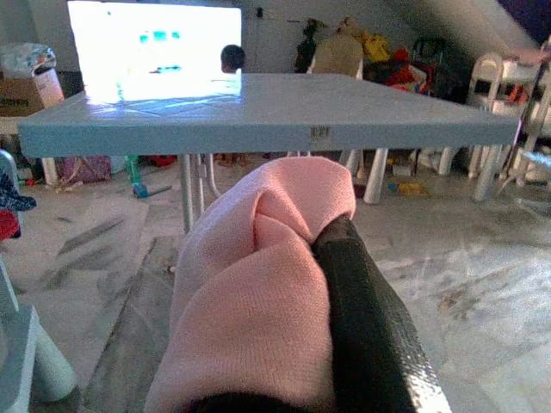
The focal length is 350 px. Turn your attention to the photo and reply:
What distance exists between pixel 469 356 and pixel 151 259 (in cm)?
113.6

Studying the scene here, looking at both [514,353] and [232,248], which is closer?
[232,248]

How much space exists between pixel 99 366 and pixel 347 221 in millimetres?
1085

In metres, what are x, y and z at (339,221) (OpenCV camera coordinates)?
(0.015, 0.005, 0.082)

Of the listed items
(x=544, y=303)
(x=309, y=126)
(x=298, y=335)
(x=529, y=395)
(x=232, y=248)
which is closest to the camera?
(x=298, y=335)

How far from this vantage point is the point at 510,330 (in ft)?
3.60

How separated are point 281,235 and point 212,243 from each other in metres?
0.02

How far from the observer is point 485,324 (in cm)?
111.6

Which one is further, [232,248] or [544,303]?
[544,303]

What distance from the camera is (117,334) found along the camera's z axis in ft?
3.39

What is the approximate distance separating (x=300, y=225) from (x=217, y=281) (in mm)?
22

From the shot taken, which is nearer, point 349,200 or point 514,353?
point 349,200

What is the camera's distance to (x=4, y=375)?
587mm

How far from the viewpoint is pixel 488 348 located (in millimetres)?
1034

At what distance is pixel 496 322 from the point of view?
3.703 feet

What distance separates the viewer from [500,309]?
3.874 feet

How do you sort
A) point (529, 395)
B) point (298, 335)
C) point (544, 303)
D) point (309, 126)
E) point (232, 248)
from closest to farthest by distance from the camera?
point (298, 335)
point (232, 248)
point (309, 126)
point (529, 395)
point (544, 303)

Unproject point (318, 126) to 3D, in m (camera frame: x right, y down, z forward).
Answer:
(0.060, -0.105, 0.488)

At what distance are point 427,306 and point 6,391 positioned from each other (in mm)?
1136

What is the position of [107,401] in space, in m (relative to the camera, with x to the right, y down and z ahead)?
(-0.421, 0.497, 0.858)

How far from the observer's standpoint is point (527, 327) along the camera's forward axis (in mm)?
1116

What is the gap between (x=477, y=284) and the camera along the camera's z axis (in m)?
1.29

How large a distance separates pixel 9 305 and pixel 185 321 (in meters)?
0.82
